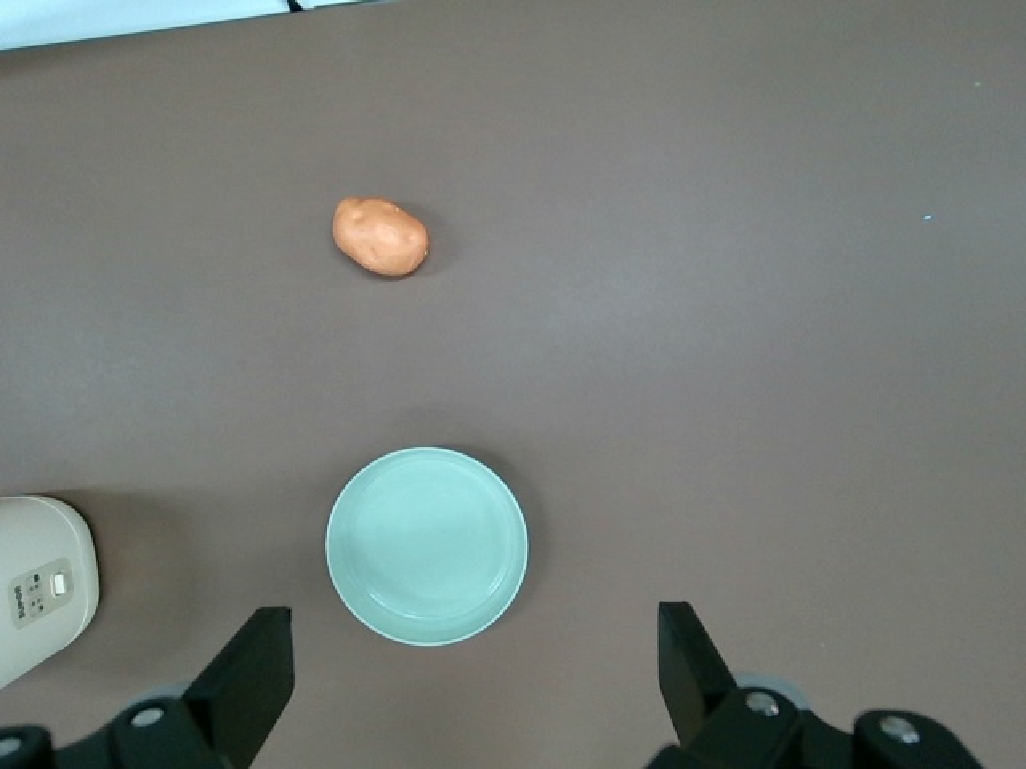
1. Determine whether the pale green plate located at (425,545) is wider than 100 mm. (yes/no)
Yes
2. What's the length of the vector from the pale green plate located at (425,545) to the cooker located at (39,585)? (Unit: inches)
Approx. 13.3 in
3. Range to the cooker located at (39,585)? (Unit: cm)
Approx. 53.7 cm
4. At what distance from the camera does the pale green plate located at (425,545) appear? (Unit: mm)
Approx. 626 mm
